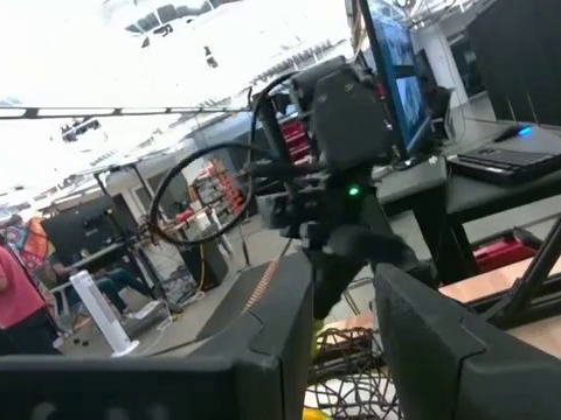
Q: Need to know the nearer one: point (x=470, y=345) or point (x=270, y=21).
A: Looks like point (x=470, y=345).
Q: the depth at point (x=461, y=337)? In inches, please.
A: Estimated at 2.4 inches.
Q: Say whether point (x=505, y=279) is located less than 46 inches from the camera that shot this.
A: yes
Q: Which is closer to the camera if you compare point (x=227, y=277) and point (x=497, y=348)?
A: I'd say point (x=497, y=348).
Q: Estimate the distance between the camera and point (x=233, y=79). In inches, please.
A: About 185.3 inches from the camera.
Q: Checking: how far is point (x=270, y=21) from point (x=470, y=345)? In inches, please.
A: Close to 189.0 inches.
